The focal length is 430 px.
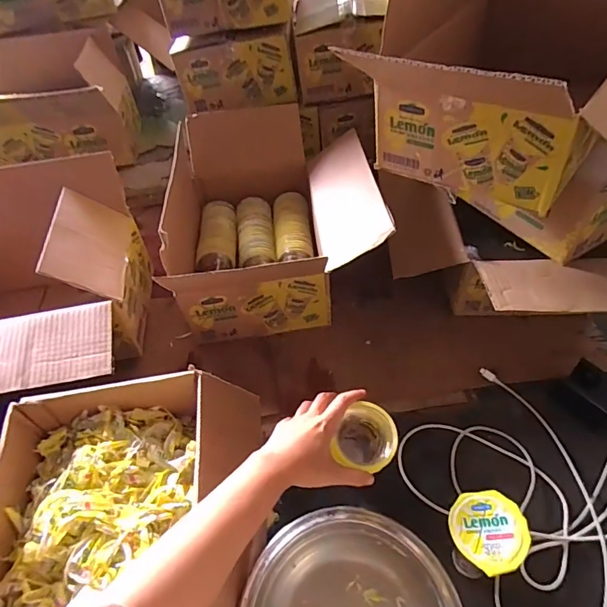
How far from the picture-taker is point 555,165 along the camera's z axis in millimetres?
479

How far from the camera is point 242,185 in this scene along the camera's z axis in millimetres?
906

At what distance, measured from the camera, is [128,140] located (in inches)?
42.37

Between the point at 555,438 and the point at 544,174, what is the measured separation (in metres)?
0.362

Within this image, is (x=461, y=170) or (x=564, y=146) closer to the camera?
(x=564, y=146)

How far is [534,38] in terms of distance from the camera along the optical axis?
0.601 m

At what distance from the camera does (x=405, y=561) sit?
505 mm

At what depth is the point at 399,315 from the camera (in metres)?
0.761

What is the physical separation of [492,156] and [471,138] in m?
0.033

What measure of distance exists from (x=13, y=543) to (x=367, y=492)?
17.10 inches

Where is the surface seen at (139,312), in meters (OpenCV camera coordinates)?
(-0.287, 0.015, 0.754)

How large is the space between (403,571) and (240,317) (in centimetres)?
42.3

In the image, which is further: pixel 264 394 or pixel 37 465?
pixel 264 394

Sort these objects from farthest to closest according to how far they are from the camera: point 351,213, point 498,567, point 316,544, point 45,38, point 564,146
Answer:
point 45,38 → point 351,213 → point 316,544 → point 564,146 → point 498,567

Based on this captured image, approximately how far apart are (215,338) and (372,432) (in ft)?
1.136

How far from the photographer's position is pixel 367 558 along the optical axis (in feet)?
1.687

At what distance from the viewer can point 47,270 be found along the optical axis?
0.597 meters

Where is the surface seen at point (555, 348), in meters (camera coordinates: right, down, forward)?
(0.404, 0.073, 0.692)

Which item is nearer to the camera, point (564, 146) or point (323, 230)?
point (564, 146)

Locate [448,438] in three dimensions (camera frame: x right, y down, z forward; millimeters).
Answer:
(213, 198, 631)

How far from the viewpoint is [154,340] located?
77.0 centimetres

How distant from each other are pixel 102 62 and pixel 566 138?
3.441ft

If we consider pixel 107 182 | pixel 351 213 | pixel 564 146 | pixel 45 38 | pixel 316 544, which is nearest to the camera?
pixel 564 146
